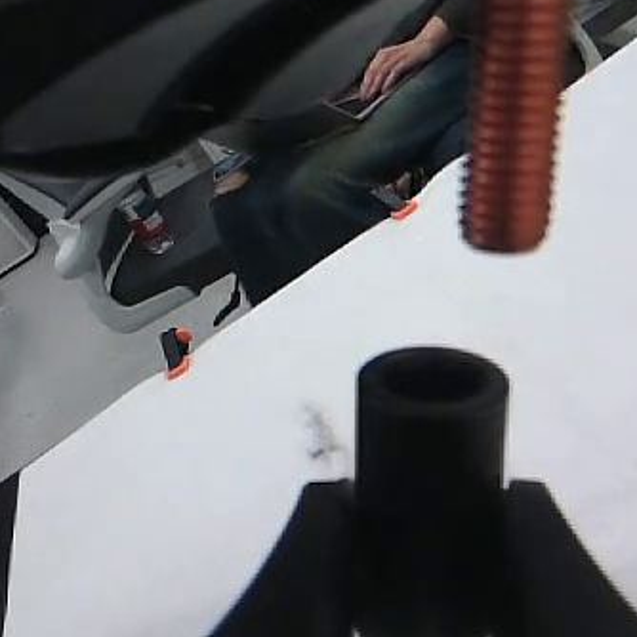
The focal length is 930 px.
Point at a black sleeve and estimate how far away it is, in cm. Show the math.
Position in the image: (431, 496)
Edge pixels: (354, 504), (502, 506)
Span in pixels = √((502 − 354)² + (506 − 504)²) = 148 px
Actual span ≈ 1.7 cm
Depth = focal length × actual span / span in pixels = 930 × 1.7 / 148 = 10.7 cm
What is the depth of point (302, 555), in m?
0.09
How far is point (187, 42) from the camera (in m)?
0.10
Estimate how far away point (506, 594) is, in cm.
9.5
